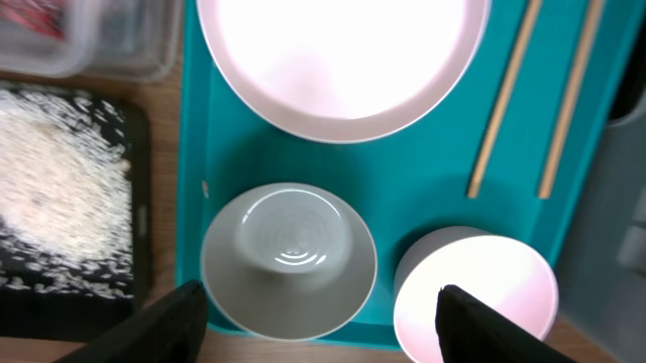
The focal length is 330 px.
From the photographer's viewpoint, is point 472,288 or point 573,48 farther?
point 472,288

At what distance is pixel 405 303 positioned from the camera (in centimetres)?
25.4

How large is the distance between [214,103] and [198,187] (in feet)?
0.213

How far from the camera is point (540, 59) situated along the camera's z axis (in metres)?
0.237

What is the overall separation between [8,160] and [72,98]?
0.229 feet

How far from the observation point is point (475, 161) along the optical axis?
0.256 m

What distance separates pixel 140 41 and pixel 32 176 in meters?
0.137

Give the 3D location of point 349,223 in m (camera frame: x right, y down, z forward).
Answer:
(0.018, 0.029, 0.237)

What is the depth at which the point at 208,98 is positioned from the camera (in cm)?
24.0

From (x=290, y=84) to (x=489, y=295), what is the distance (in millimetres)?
237

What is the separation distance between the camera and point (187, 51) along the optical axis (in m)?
0.221

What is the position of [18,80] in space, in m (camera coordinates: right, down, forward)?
(-0.218, -0.073, 0.232)

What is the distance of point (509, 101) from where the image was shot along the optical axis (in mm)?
245

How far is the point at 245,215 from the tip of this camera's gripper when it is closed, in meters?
0.168

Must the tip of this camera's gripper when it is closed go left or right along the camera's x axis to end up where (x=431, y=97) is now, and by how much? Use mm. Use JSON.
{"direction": "right", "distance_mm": 75}

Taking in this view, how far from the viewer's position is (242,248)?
10.23 inches

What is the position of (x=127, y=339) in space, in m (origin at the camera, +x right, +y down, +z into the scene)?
(-0.037, 0.029, 0.061)

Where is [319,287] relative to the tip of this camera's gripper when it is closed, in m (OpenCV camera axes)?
(-0.003, 0.051, 0.168)

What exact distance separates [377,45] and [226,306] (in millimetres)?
215

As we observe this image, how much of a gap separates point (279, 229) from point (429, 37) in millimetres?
179

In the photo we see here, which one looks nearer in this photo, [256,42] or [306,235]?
[256,42]

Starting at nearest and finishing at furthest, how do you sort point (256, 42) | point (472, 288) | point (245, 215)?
point (256, 42), point (245, 215), point (472, 288)

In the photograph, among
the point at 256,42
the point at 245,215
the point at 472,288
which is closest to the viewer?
the point at 256,42

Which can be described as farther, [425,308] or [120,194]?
[425,308]

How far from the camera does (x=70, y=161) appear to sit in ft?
0.803

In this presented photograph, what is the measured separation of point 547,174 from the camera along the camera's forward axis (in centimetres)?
25.7

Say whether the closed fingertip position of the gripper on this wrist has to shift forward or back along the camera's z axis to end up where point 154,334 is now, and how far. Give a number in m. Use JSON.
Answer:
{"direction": "back", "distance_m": 0.026}
